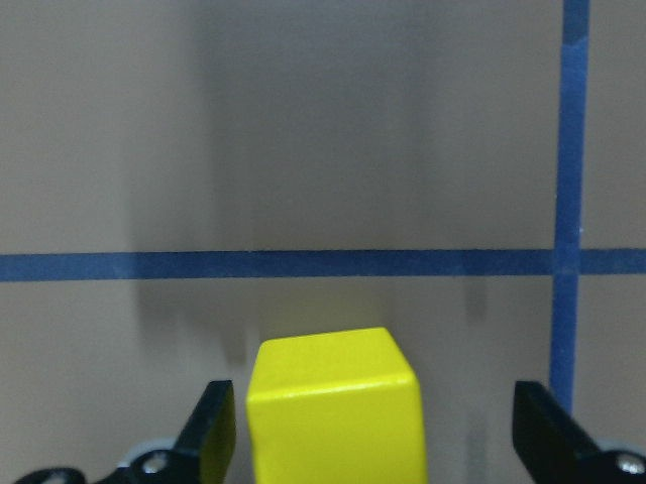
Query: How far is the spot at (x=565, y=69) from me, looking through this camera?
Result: 17.3 centimeters.
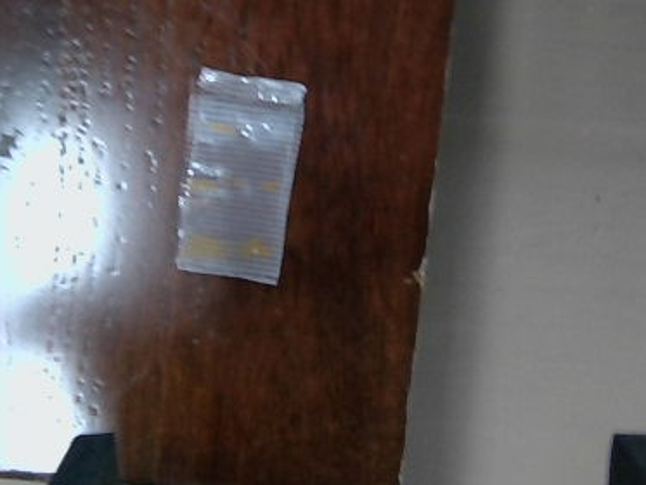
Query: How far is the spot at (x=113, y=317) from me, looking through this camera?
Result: 24.1 centimeters.
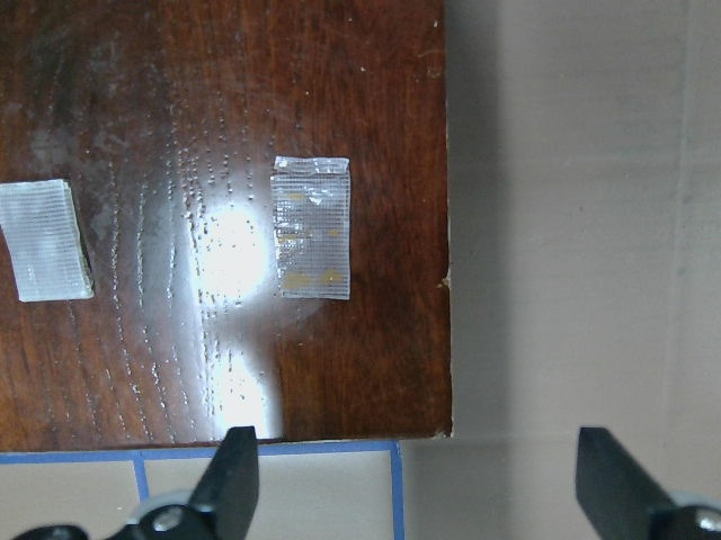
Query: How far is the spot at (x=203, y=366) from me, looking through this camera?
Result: 23.7 centimeters.
